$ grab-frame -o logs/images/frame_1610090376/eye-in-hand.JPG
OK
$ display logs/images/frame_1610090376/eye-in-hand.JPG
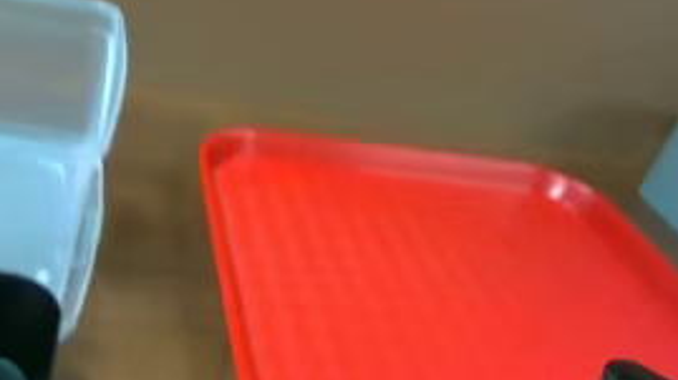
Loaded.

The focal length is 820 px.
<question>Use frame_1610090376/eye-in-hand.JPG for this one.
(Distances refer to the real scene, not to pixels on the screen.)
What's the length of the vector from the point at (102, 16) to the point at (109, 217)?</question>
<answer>About 115 millimetres</answer>
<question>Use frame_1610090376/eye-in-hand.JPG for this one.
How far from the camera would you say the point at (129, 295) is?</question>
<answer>About 405 millimetres</answer>
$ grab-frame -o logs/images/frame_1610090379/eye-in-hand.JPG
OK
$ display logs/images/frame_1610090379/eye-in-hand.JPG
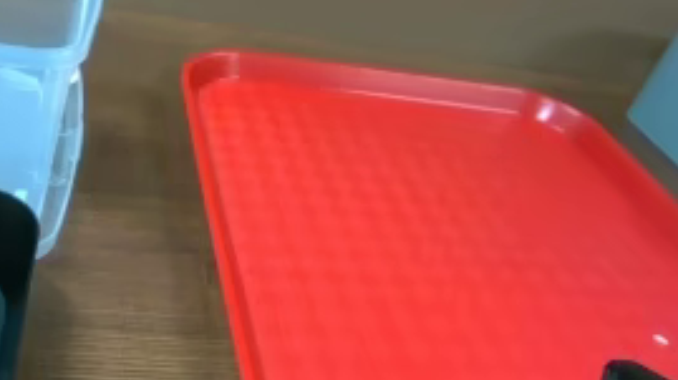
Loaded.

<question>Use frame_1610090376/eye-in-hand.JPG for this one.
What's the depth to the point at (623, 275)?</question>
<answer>About 558 millimetres</answer>
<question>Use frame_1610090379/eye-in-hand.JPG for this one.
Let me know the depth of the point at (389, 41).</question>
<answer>About 668 millimetres</answer>
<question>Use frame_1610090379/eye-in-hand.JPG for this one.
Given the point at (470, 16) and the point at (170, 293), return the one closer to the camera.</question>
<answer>The point at (170, 293)</answer>
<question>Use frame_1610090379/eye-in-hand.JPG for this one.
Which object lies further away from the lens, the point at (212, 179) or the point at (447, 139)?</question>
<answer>The point at (447, 139)</answer>
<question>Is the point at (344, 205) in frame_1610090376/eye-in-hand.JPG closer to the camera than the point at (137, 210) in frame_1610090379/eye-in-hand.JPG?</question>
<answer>No</answer>
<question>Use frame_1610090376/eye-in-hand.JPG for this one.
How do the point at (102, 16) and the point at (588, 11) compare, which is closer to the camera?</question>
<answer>The point at (102, 16)</answer>
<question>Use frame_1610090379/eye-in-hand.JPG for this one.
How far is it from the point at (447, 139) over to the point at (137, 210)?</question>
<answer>About 228 millimetres</answer>
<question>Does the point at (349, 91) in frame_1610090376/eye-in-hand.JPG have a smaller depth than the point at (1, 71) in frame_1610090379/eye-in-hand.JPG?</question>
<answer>No</answer>
